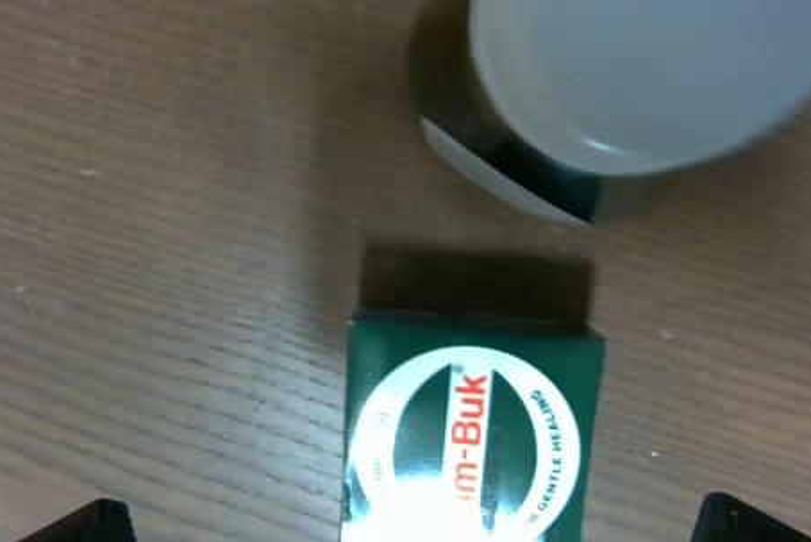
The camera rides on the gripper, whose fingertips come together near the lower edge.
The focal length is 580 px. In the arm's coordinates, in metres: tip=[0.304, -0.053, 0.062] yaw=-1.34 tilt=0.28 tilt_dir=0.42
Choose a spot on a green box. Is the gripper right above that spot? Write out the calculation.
Green box: at (472, 387)
Spot straight below the gripper: (404, 425)
Error right in the picture ≈ 0.016 m
Error up in the picture ≈ 0.011 m
Picture right, in the arm's axes = (cos(yaw), sin(yaw)) = (cos(-1.34), sin(-1.34)) = (0.229, -0.973)
Picture up, in the arm's axes = (-sin(yaw), cos(yaw)) = (0.973, 0.229)
Move = error right · picture right + error up · picture up = 0.016 · (0.229, -0.973) + 0.011 · (0.973, 0.229) = (0.014, -0.013) m
Goal = tip + move = (0.304, -0.053) + (0.014, -0.013) = (0.318, -0.066) m
Distance to move = √(0.014² + (-0.013)²) = 0.019 m
Lined up (within 0.02 m)? 0.019 < 0.02, so yes
